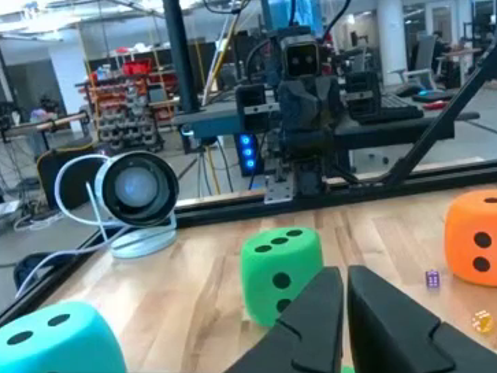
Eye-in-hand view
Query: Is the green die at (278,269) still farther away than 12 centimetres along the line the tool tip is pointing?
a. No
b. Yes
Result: b
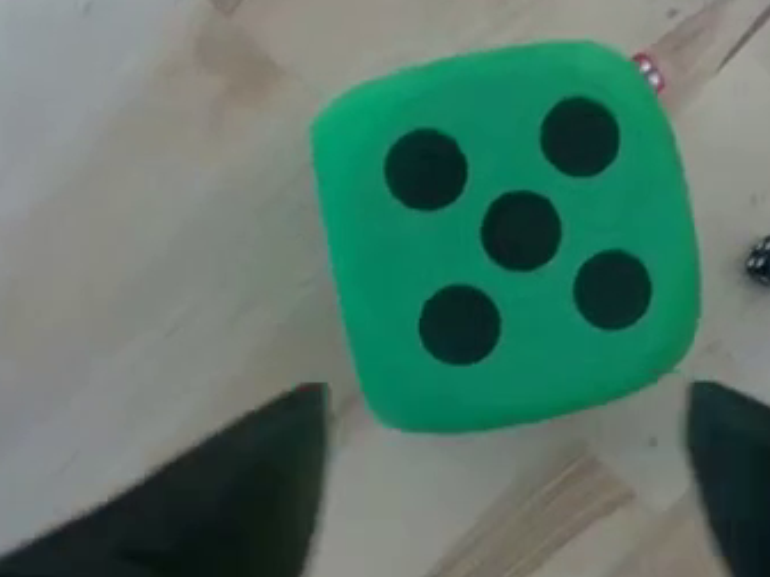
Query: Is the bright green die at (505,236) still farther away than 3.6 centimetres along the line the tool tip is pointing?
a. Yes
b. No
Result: a
